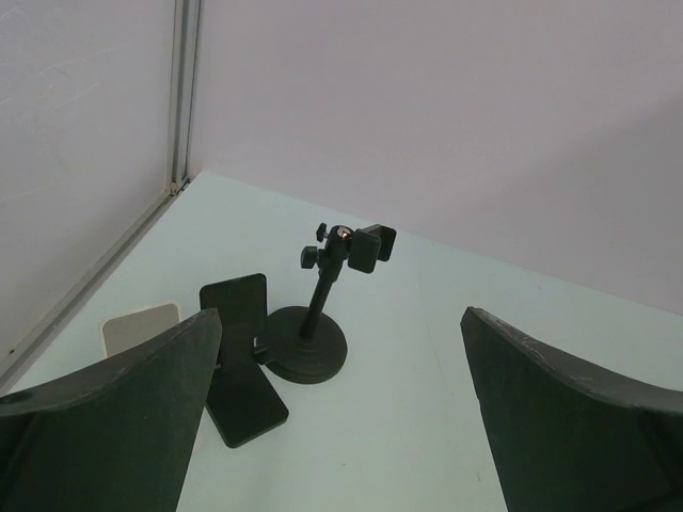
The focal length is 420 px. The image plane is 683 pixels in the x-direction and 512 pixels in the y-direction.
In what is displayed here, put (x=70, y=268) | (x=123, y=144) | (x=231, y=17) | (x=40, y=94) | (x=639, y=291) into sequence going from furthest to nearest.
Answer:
(x=639, y=291), (x=231, y=17), (x=123, y=144), (x=70, y=268), (x=40, y=94)

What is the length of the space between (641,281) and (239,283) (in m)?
0.823

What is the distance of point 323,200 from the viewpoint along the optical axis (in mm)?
783

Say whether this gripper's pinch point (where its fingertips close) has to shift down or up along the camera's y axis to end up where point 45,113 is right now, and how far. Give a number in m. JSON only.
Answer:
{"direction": "up", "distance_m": 0.158}

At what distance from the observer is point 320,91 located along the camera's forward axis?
667 mm

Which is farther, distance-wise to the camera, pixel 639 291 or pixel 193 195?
pixel 639 291

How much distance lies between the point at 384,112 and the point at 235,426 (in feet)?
1.692

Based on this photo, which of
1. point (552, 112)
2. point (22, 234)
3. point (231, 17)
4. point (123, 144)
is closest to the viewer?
point (22, 234)

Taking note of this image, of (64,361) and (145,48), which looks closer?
(64,361)

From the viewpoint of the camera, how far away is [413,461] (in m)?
0.439

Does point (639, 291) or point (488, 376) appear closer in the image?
point (488, 376)

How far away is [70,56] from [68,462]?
47.1 centimetres

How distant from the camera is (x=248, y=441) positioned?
15.79 inches

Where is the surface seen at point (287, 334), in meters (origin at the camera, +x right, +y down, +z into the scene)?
(-0.070, 0.090, 0.504)

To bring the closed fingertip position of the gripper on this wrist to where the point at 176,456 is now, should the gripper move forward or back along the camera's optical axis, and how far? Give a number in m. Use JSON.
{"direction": "back", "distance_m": 0.037}

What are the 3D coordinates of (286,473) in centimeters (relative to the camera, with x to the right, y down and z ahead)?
(-5.6, 20.2, 39.3)

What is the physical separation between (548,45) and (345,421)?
0.590 meters

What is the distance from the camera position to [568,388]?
7.8 cm

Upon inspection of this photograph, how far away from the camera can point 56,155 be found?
1.401ft

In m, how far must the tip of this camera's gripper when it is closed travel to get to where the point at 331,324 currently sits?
0.397

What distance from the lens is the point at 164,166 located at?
2.370 feet

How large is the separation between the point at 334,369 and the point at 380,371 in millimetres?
64

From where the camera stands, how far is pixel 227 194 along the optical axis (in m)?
0.726

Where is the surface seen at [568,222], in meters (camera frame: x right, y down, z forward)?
(0.413, -0.069, 0.767)

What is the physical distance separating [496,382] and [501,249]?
747mm

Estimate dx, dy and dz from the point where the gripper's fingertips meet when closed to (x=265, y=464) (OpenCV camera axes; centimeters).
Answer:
(-7.4, 17.6, 24.3)

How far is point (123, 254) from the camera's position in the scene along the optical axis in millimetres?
582
